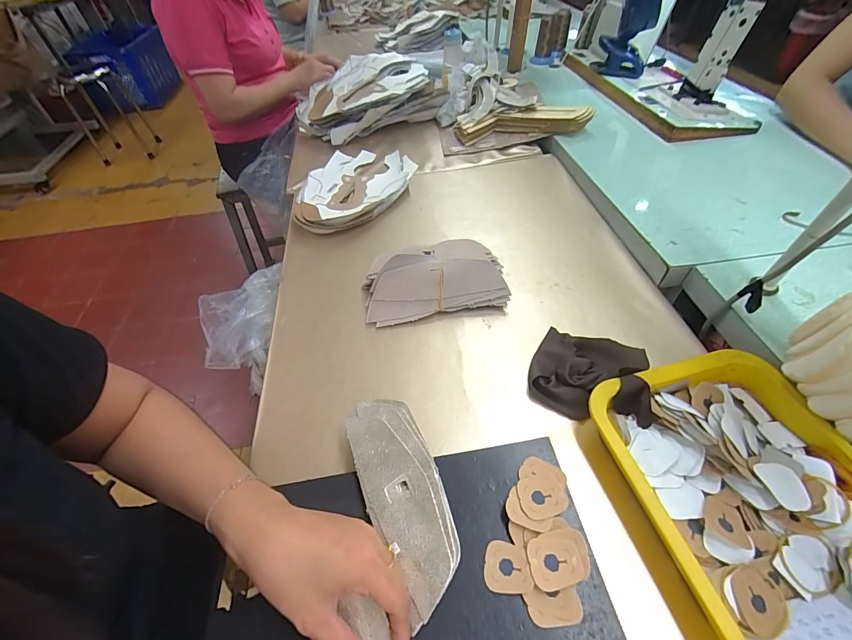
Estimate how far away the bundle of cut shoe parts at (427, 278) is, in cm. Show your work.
Edges: (363, 291), (502, 267)
Actual size ≈ 18.7 cm
Size in the image = √((502 - 363)² + (291 - 267)²) = 141 px
Focal length ≈ 360 px
Depth = focal length · actual size / size in the image = 360 · 18.7 / 141 = 47.7 cm
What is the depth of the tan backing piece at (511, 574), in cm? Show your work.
Edges: (508, 542), (508, 594)
Actual size ≈ 4.1 cm
Size in the image = 594 - 542 = 52 px
Depth = focal length · actual size / size in the image = 360 · 4.1 / 52 = 28.4 cm
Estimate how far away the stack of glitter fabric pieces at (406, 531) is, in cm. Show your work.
Edges: (396, 400), (388, 639)
Actual size ≈ 21.1 cm
Size in the image = √((396 - 388)² + (639 - 400)²) = 239 px
Depth = focal length · actual size / size in the image = 360 · 21.1 / 239 = 31.8 cm
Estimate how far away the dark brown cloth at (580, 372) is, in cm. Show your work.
Edges: (528, 368), (651, 393)
Actual size ≈ 13.7 cm
Size in the image = √((651 - 528)² + (393 - 368)²) = 126 px
Depth = focal length · actual size / size in the image = 360 · 13.7 / 126 = 39.1 cm
